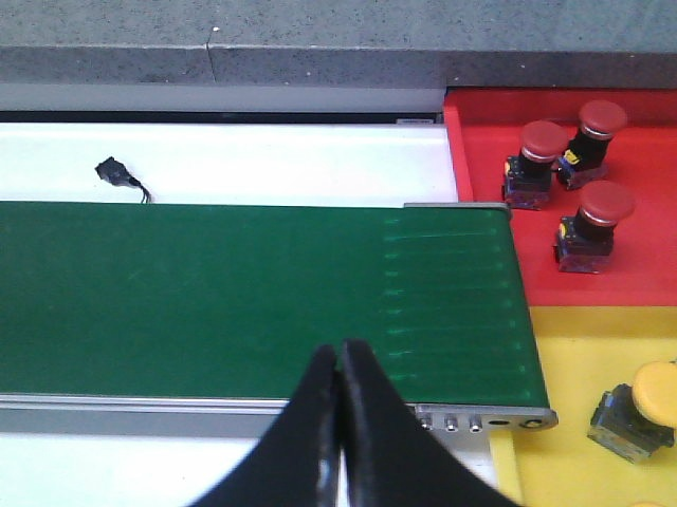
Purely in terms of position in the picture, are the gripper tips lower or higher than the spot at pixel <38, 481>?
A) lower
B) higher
B)

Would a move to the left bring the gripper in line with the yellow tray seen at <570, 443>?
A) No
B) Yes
A)

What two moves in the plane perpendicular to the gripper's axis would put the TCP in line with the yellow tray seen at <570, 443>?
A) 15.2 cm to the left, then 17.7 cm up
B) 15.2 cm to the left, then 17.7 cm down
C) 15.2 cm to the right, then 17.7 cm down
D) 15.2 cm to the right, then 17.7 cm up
C)

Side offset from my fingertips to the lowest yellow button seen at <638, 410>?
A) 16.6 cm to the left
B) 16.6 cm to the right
B)

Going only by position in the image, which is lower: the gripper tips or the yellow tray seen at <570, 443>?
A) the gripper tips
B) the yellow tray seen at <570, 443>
B)

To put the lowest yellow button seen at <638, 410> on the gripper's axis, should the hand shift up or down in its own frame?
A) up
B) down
B)

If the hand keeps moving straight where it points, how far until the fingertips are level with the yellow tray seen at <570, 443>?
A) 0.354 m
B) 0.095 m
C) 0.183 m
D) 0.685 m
C)

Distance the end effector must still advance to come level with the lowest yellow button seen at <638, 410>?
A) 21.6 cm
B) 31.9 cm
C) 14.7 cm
C)

